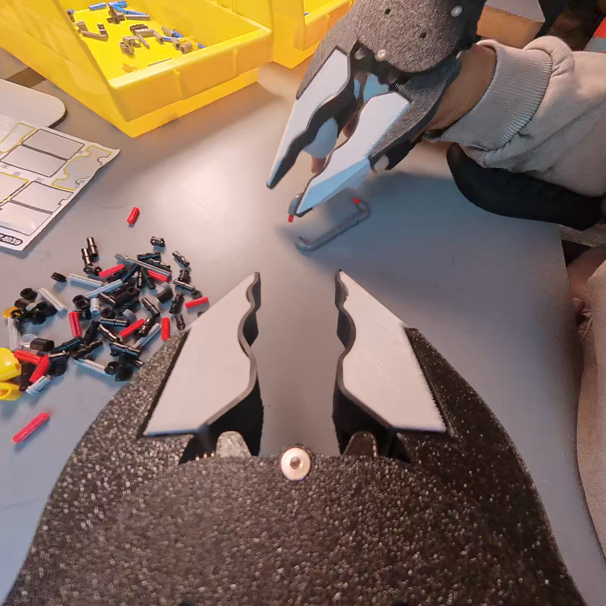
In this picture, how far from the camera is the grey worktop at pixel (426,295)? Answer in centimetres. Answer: The camera is 21.6 cm from the grey worktop at pixel (426,295).
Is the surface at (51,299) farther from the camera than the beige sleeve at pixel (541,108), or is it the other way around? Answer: The beige sleeve at pixel (541,108), by depth.
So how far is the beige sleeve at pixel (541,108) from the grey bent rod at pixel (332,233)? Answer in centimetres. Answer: 19.7 cm
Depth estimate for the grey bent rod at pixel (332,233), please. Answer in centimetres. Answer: It's roughly 22.7 cm from the lens.
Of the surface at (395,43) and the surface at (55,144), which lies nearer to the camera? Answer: Looks like the surface at (395,43).
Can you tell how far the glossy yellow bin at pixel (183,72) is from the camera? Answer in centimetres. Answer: About 23.5 cm from the camera.
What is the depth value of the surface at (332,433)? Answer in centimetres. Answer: That's 16.0 cm.
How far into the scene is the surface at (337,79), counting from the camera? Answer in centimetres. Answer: About 18.1 cm.
